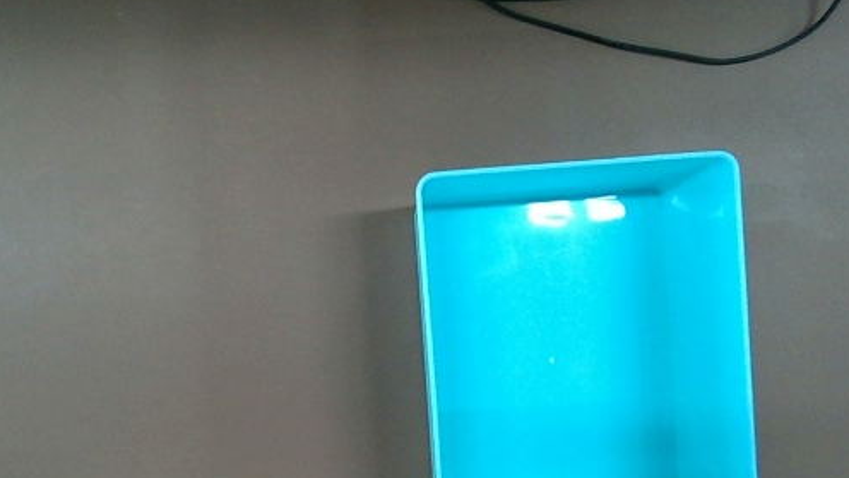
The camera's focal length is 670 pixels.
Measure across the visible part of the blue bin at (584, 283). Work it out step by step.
Actual size: about 24.8 cm
Opposite edges: (428, 384), (748, 362)
Apparent size = sqrt((748 - 428)^2 + (384 - 362)^2) = 321 px
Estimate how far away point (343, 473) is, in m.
0.595
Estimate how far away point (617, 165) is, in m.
0.493
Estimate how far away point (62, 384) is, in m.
0.600
